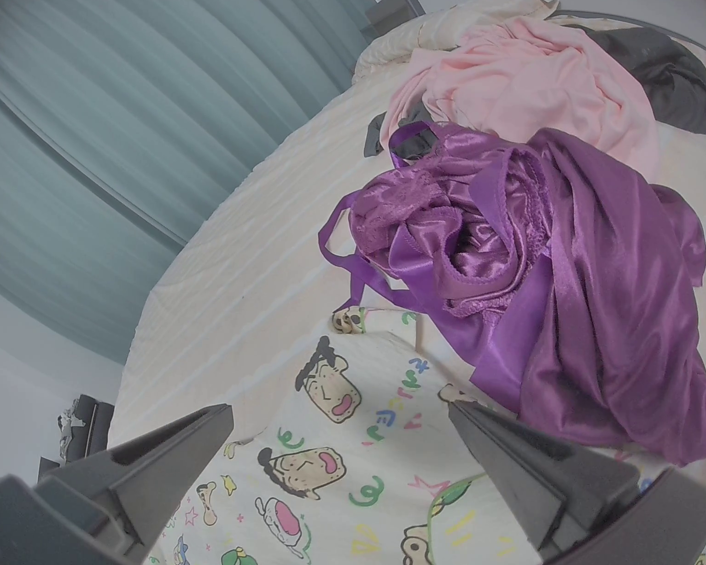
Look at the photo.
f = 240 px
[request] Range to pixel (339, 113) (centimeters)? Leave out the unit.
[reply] 60.2
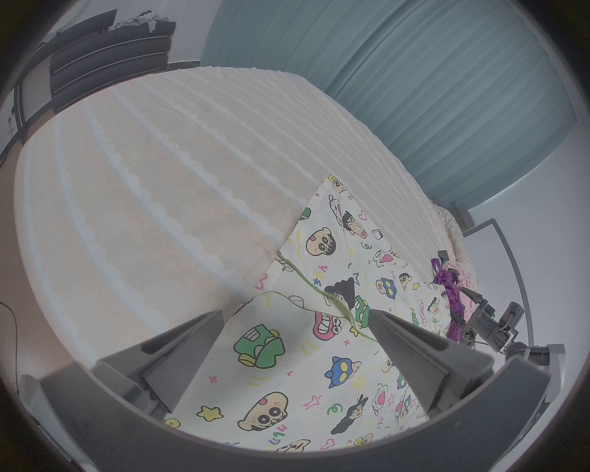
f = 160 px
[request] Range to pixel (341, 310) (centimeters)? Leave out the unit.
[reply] 19.6
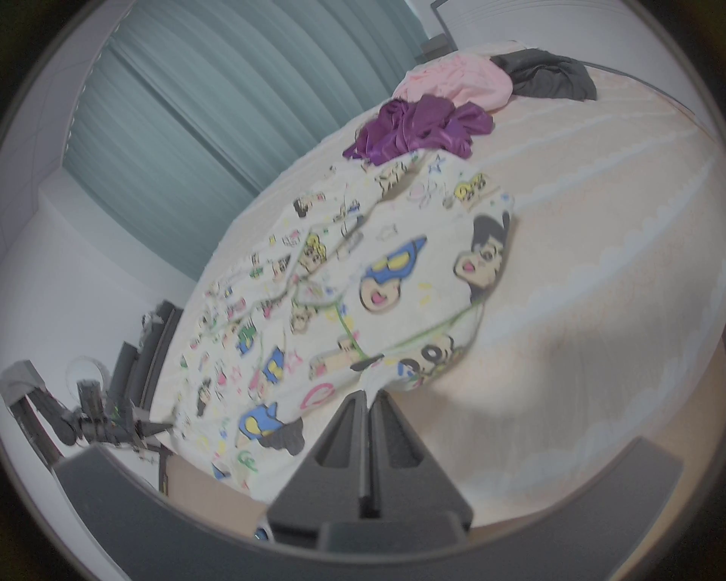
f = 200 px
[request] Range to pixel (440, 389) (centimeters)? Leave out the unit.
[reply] 9.2
